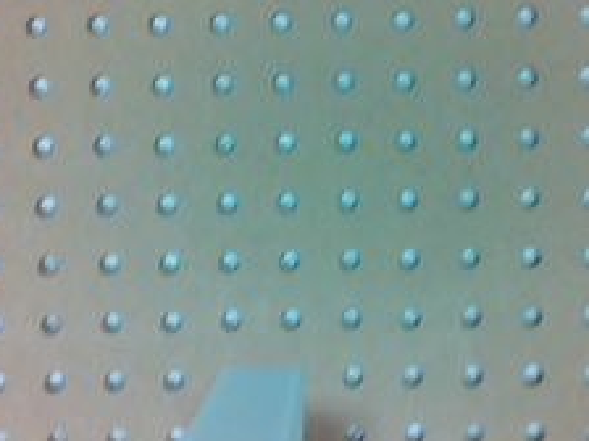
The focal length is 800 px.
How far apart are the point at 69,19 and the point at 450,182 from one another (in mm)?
168

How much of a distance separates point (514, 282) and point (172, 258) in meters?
0.140

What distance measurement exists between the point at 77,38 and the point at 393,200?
0.474ft

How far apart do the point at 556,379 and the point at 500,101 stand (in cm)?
11.7

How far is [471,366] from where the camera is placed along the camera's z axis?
1.082ft

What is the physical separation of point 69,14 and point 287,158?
106 mm

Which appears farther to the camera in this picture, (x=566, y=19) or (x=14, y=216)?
(x=14, y=216)

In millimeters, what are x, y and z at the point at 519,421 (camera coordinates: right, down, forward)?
(92, 82, 331)

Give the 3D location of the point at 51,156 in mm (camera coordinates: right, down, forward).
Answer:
(-99, -27, 337)

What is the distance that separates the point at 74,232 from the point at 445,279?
0.153 meters

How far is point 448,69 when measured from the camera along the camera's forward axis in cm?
32.2

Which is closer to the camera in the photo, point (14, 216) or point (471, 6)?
point (471, 6)

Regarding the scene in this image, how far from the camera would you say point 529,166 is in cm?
32.3

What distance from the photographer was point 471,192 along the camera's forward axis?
0.324 m

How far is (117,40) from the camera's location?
1.088ft

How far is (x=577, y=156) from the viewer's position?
32.1cm

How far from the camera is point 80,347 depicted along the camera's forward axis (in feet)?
1.117

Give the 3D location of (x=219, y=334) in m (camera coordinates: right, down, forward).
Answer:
(-0.031, 0.047, 0.336)

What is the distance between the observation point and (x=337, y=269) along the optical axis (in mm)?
330

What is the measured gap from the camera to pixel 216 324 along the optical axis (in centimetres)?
33.5
